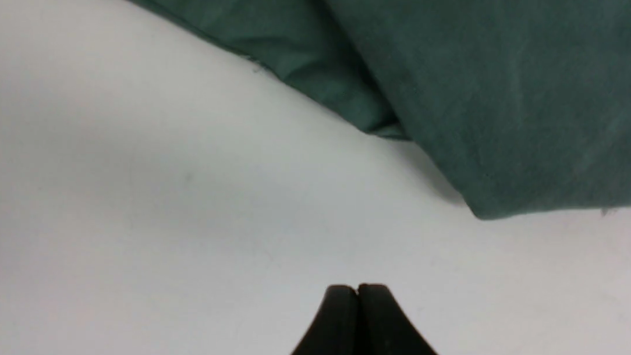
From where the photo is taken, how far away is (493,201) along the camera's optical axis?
0.157 metres

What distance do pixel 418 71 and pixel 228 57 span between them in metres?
0.058

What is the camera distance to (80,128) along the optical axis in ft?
0.586

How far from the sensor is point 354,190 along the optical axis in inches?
6.45

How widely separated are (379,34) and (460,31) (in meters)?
0.023

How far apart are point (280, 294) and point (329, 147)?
52 millimetres

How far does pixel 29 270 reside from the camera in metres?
0.193

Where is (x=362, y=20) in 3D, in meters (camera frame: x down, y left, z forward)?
(-0.045, -0.014, 0.152)

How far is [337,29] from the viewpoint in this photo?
0.156 metres

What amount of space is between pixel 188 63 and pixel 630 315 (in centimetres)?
15.5

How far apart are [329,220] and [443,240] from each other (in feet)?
0.118

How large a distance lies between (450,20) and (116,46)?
10.3cm

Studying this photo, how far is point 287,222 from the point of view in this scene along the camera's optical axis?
0.170 meters

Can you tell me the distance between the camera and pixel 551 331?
16.0 cm

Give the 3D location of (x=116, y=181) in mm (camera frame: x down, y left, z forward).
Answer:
(2, 66, 179)

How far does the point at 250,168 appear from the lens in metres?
0.169

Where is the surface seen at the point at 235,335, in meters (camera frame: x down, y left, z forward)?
(0.054, 0.027, 0.182)

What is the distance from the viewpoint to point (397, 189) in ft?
0.530
